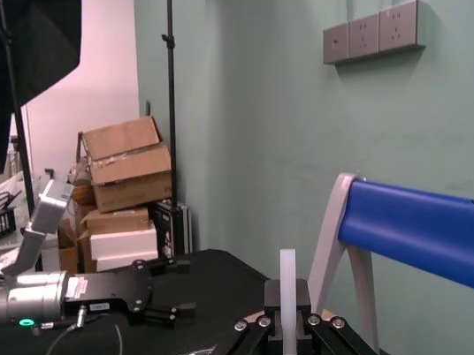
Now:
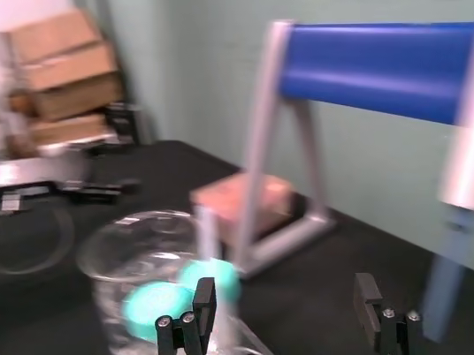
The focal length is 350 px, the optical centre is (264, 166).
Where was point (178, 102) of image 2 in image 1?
[223, 206]
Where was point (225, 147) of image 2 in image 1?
[266, 256]
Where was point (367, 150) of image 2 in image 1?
[416, 281]
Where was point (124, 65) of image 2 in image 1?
[176, 166]
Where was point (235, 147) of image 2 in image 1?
[276, 257]
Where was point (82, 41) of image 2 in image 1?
[145, 143]
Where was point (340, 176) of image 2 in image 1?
[386, 304]
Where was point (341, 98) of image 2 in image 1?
[405, 256]
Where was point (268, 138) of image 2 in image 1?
[329, 281]
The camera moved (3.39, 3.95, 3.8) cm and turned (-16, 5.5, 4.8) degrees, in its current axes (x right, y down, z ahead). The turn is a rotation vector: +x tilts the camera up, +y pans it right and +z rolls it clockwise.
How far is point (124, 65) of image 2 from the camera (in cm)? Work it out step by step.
In image 1: (176, 166)
Lens distortion: small
Corrected for the turn = (176, 166) rotated by (16, -5.5, -4.8) degrees = (131, 74)
Parallax in y = 74 − 65 = 9 px, too small to triangulate
Estimated depth ≈ 181.6 cm
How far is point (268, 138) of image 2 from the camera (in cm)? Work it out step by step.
In image 1: (329, 281)
Lens distortion: small
Corrected for the turn = (329, 281) rotated by (16, -5.5, -4.8) degrees = (297, 175)
Parallax in y = 175 − 138 = 37 px
Pixels from centre = 175 − 166 = 9 px
Depth = (focal length × move down − pixels from centre × move ahead) / parallax = (350 × 3.95 − 9 × 3.8) / 37 = (1382.5 − 34.2) / 37 = 1348.3 / 37 = 36.4 cm
